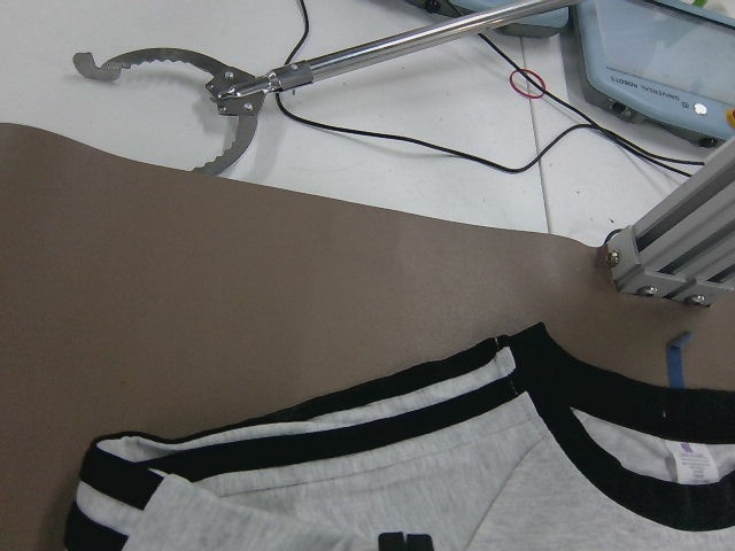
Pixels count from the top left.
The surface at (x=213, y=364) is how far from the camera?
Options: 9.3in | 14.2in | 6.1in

9.3in

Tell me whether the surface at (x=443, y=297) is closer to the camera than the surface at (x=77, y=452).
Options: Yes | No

No

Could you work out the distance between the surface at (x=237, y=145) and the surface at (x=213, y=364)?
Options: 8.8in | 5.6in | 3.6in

8.8in

